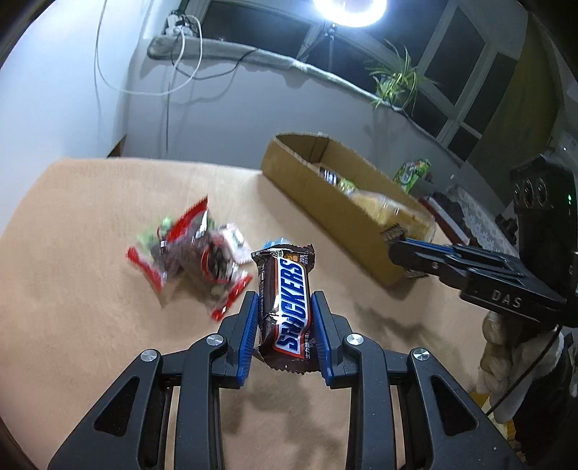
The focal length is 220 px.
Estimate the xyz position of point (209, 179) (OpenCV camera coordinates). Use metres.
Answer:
(-0.099, -0.080, 0.271)

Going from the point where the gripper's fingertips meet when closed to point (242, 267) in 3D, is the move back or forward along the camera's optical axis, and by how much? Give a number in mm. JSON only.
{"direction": "forward", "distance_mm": 69}

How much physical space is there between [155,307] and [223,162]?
64.9cm

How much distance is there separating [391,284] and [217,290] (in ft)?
0.654

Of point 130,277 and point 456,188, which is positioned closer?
point 130,277

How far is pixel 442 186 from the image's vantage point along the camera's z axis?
1043 mm

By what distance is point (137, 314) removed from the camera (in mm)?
133

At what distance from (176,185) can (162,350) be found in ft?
0.630

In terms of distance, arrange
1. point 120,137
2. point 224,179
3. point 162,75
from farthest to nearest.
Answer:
point 120,137
point 162,75
point 224,179

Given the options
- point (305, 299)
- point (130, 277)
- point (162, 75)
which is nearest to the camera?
point (305, 299)

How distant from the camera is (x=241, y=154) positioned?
2.279 feet

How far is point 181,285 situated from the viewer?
0.165m

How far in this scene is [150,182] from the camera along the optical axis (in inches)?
9.04

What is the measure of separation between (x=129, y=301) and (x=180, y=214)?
109 millimetres

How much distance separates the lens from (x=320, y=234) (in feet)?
0.903

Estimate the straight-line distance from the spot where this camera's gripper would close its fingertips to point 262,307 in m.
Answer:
0.025

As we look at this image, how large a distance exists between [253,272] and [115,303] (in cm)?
12.6

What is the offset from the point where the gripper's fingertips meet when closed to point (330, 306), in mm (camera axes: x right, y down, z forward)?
(44, 29, 75)

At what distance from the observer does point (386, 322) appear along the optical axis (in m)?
0.214

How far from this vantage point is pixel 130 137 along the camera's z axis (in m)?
0.528

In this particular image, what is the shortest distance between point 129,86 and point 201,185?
0.526 meters

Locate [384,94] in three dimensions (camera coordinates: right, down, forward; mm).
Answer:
(316, -468, 545)

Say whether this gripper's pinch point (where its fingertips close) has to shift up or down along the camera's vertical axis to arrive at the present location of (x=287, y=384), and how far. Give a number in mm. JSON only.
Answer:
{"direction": "down", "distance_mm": 72}

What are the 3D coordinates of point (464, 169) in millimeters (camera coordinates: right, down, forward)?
(1017, -405, 902)

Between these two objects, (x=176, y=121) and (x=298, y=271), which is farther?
(x=176, y=121)

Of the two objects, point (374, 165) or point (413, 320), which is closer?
point (413, 320)

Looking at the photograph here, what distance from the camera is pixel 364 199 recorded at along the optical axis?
27.7cm
